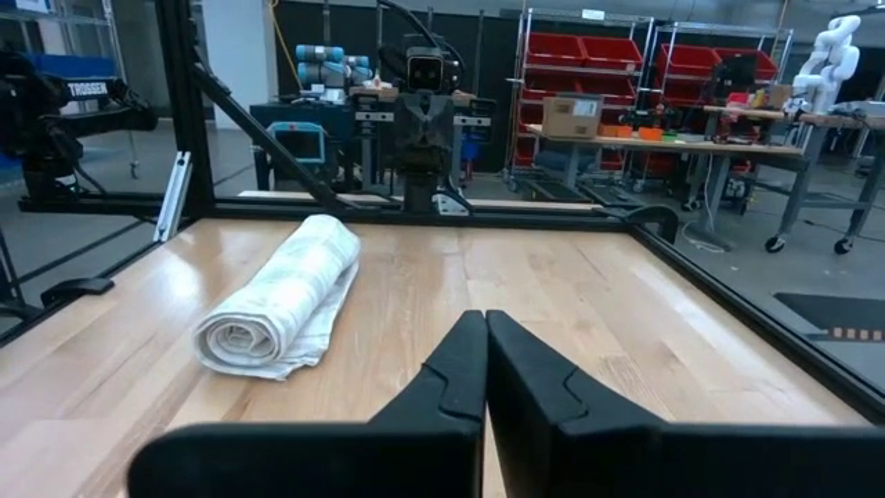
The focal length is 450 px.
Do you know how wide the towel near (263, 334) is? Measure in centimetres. Something like 9.6 centimetres.
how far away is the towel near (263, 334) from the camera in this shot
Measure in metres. Roughly 0.361 metres.
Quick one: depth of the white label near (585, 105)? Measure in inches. About 110.5 inches from the camera.
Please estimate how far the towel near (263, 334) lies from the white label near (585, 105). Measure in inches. 111.5 inches
